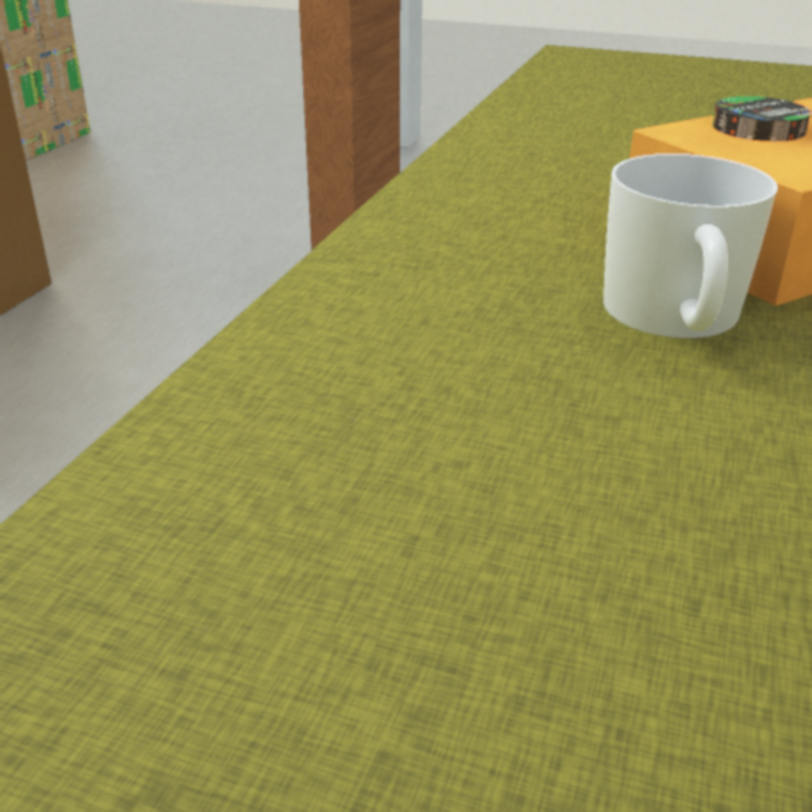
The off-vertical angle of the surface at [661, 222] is 2°.
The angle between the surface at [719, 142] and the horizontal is 0°.
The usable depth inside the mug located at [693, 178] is 0.065 m.
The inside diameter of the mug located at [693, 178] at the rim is 0.074 m.
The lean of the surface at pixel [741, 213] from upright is 1°.
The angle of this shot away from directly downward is 58°.
